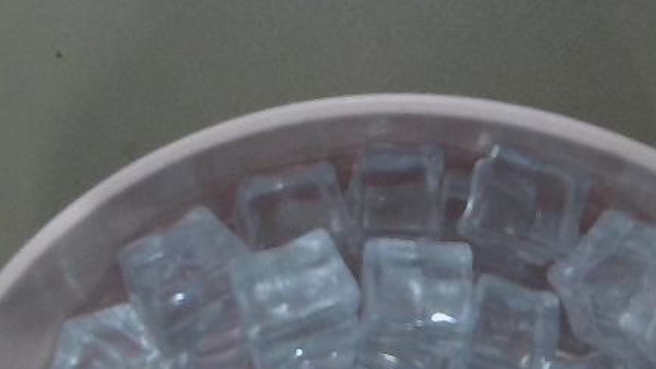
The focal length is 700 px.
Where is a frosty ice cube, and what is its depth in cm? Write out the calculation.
Pixel: (524, 208)
Opposite edges: (472, 189), (579, 226)
Size in the image = √((579 − 472)² + (226 − 189)²) = 113 px
Real size ≈ 2.5 cm
Distance = focal length × real size ÷ size in the image = 700 × 2.5 ÷ 113 = 15.5 cm
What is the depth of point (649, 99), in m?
0.212
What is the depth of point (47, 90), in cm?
23.4
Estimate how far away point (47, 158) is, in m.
0.235
